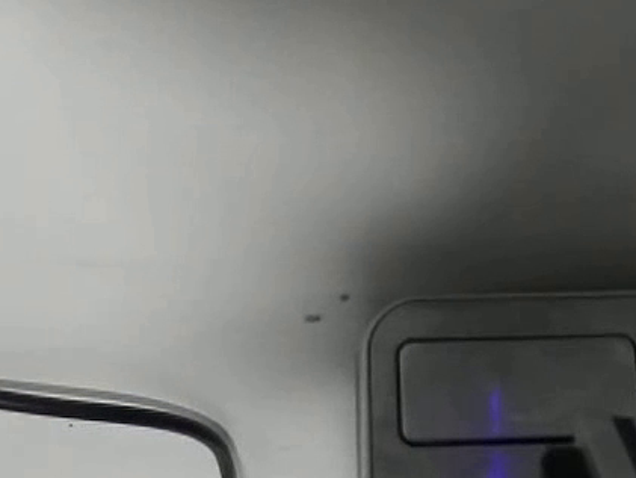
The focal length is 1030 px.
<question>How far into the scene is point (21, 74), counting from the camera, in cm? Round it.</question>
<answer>20 cm</answer>
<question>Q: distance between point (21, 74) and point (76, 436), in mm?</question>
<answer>253 mm</answer>
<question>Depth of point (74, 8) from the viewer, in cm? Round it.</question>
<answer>19 cm</answer>
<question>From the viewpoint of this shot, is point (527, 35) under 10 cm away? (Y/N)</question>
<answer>N</answer>
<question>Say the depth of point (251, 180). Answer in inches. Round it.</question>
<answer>9 in</answer>
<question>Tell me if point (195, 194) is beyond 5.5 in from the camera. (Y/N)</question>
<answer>Y</answer>
